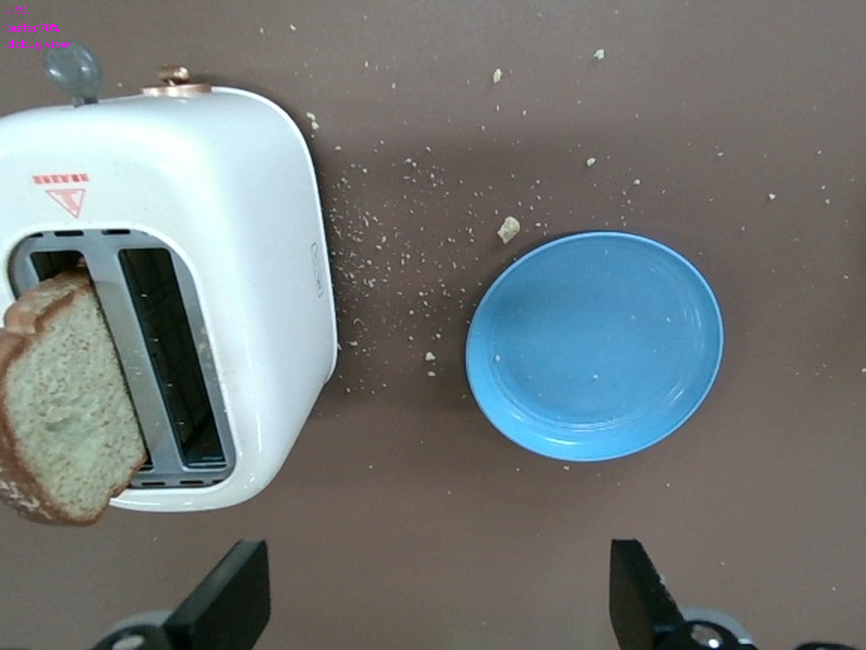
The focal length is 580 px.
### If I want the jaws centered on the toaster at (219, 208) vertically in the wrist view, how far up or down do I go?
110 mm up

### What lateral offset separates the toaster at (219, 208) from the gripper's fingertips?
110 mm left

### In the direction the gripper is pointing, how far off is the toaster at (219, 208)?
113 mm

